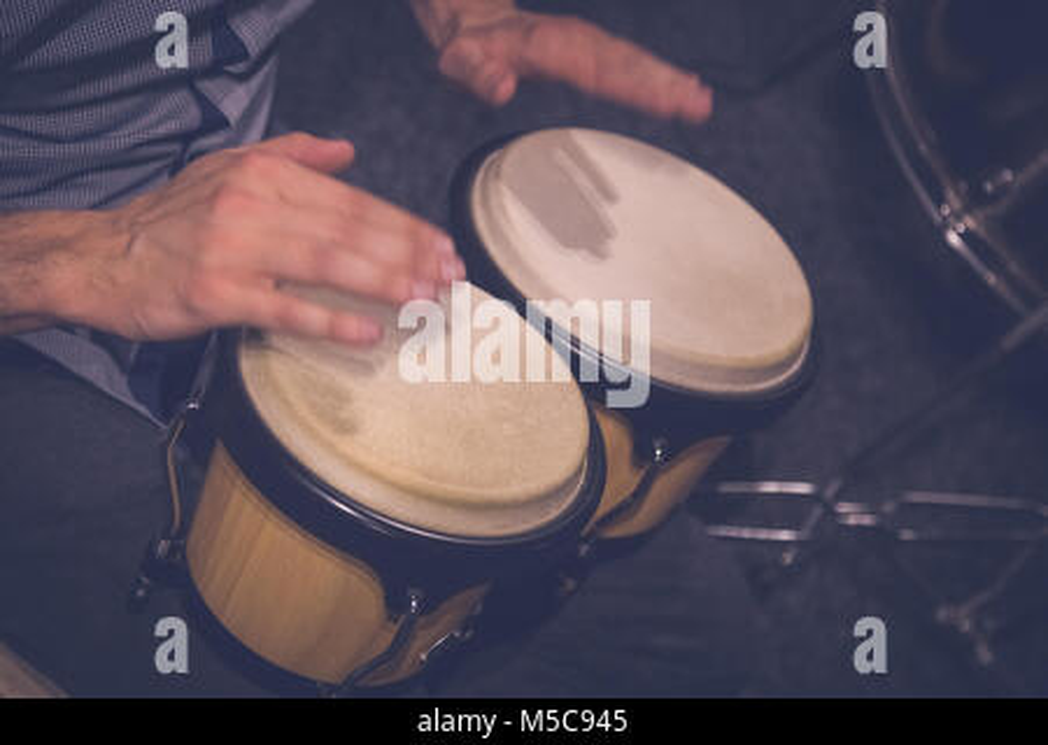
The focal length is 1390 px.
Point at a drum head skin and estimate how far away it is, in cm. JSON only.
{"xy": [420, 429], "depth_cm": 68.8}
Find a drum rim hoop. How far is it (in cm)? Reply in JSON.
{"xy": [345, 506], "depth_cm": 65.3}
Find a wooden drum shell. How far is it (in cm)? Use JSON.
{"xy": [299, 587], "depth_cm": 70.0}
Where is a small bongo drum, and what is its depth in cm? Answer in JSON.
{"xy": [378, 499], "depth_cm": 66.2}
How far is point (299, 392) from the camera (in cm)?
67.6
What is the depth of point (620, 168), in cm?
87.7
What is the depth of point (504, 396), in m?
0.72
